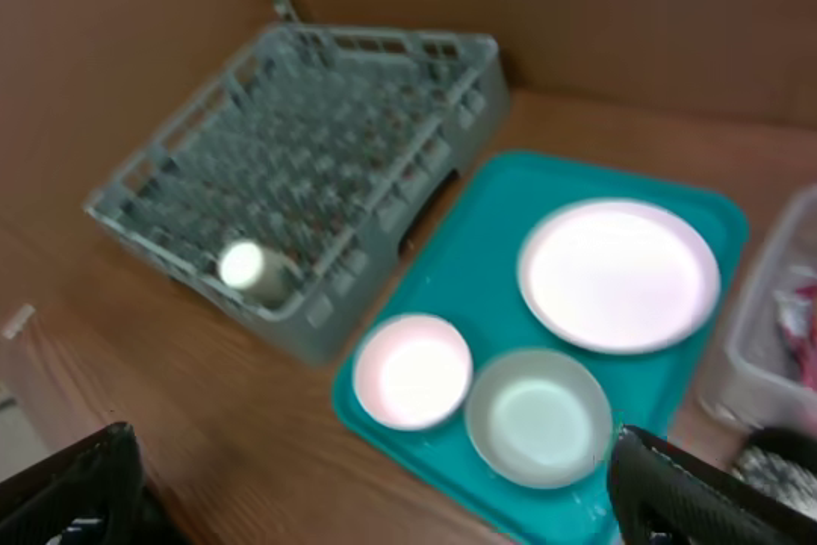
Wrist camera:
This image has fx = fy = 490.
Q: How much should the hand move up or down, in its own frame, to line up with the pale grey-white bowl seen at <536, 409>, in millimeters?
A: 242 down
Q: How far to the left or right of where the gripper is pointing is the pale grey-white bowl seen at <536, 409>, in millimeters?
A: 153 right
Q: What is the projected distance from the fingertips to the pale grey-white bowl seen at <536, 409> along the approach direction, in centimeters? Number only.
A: 29.7
